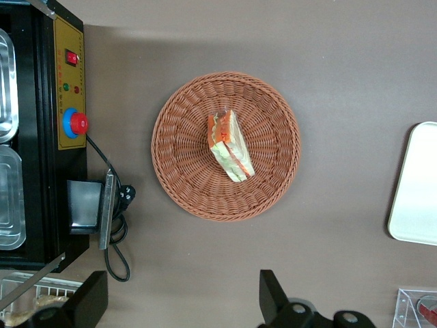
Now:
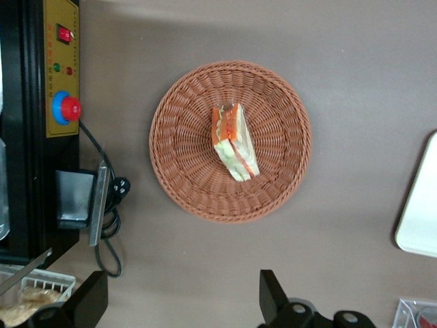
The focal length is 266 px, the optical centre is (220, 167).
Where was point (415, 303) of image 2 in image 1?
[414, 291]
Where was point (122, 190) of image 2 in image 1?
[128, 197]
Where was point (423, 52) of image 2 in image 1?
[396, 54]
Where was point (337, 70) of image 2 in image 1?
[320, 75]
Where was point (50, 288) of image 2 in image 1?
[63, 295]
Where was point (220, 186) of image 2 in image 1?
[219, 188]
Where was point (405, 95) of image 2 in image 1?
[385, 94]
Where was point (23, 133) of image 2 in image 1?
[38, 147]
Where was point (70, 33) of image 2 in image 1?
[77, 56]
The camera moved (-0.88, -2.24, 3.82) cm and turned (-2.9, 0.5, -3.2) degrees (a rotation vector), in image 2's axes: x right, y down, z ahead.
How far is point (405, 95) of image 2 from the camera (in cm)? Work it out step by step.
Same point in image 1: (385, 94)
Lens distortion: small
Without the rotation = (385, 94) rotated by (2.9, -0.5, 3.2) degrees = (388, 89)
Parallax in x = 388 - 405 = -17 px
Pixels from centre = 388 - 220 = 168 px
Depth = (focal length · move right - pixels from centre · move ahead) / parallax = (266 · (-0.88) - 168 · 3.82) / (-17) = (-234.08 - 641.76) / (-17) = -875.84 / (-17) = 51.5 cm
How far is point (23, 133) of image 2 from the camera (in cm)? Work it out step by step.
Same point in image 1: (38, 147)
Lens distortion: small
Without the rotation = (38, 147) rotated by (2.9, -0.5, 3.2) degrees = (35, 123)
Parallax in x = 35 - 23 = 12 px
Pixels from centre = 35 - 220 = -185 px
Depth = (focal length · move right - pixels from centre · move ahead) / parallax = (266 · (-0.88) - (-185) · 3.82) / 12 = (-234.08 - (-706.7)) / 12 = 472.62 / 12 = 39.4 cm
